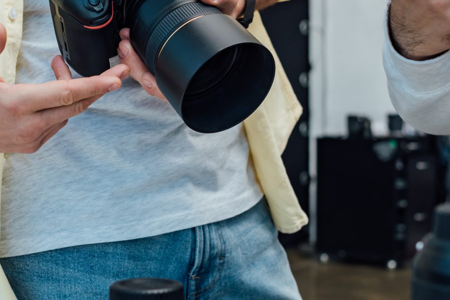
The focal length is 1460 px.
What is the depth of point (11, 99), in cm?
134.3
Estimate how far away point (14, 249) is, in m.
1.525
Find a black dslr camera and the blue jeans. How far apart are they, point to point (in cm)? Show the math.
Black dslr camera: pixel (158, 18), depth ≈ 132.2 cm
Blue jeans: pixel (189, 257), depth ≈ 153.4 cm
Gap across the image ≈ 23.3 cm
Depth gap = 153.4 - 132.2 = 21.2 cm
Straight-line distance = √(gap across the image² + depth gap²) = √(23.3² + 21.2²) = 31.5 cm
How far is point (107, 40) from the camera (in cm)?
139.1
